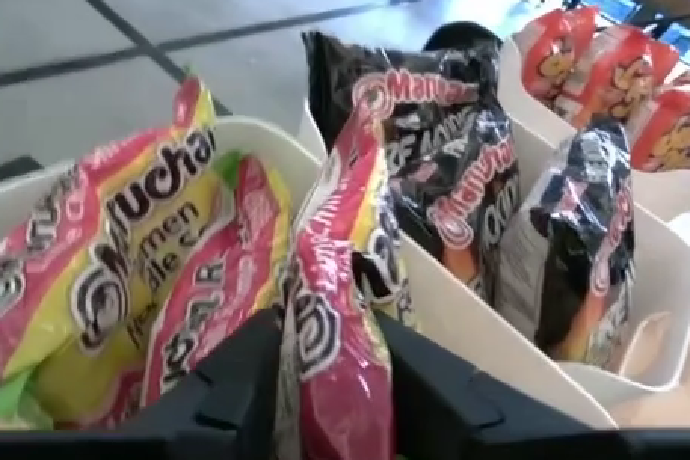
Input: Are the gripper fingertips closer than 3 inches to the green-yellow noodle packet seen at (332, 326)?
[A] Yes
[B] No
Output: A
